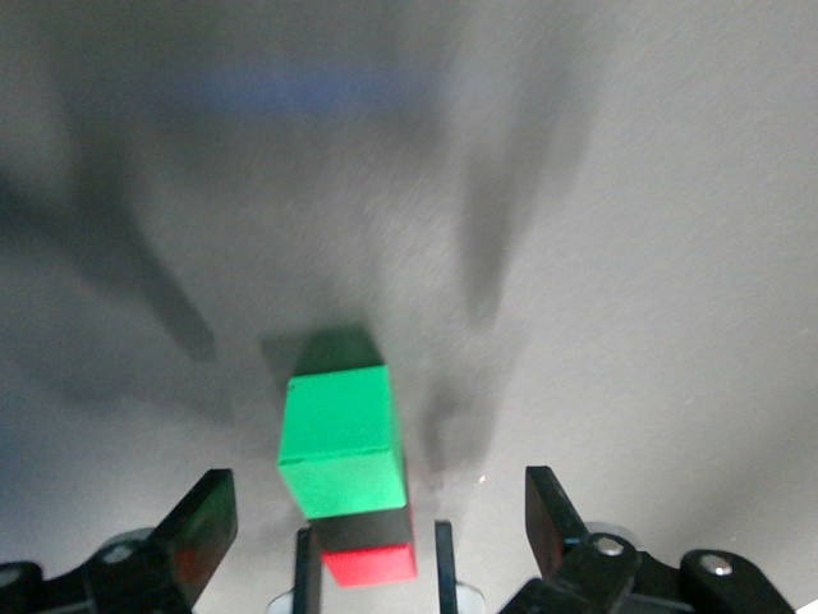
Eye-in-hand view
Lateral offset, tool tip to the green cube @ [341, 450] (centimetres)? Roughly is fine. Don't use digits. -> left one centimetre
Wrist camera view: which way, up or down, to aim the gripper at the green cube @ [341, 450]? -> up
